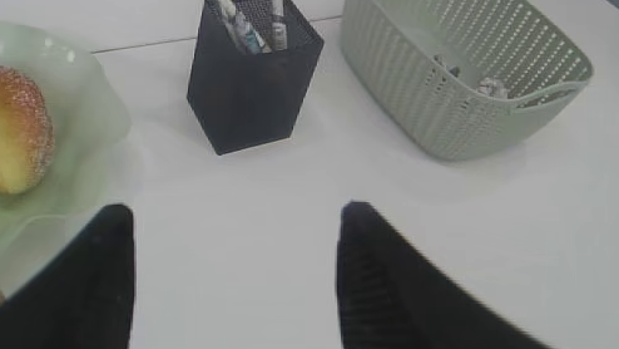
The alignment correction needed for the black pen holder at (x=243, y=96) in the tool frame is 0.008 m right and 0.101 m down.
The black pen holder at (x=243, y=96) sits 0.341 m from the gripper's fingertips.
